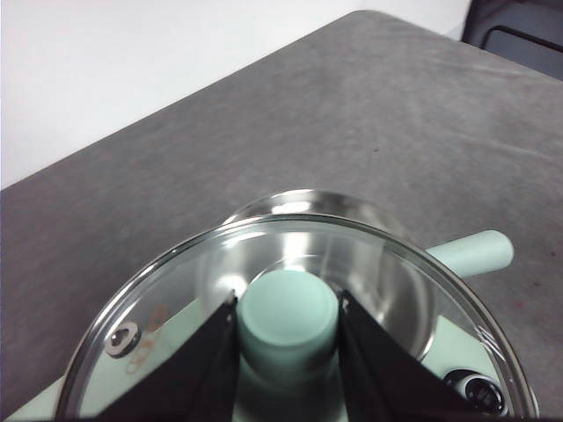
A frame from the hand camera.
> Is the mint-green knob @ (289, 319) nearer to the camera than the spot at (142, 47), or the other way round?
Going with the mint-green knob @ (289, 319).
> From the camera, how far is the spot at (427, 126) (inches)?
Around 23.4 in.
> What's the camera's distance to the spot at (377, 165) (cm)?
Around 53.5 cm.
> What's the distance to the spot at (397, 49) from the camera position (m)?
Roughly 0.736 m.
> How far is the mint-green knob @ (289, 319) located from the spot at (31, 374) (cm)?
It comes to 34.7 cm.
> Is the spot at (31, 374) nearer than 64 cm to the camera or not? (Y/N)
Y
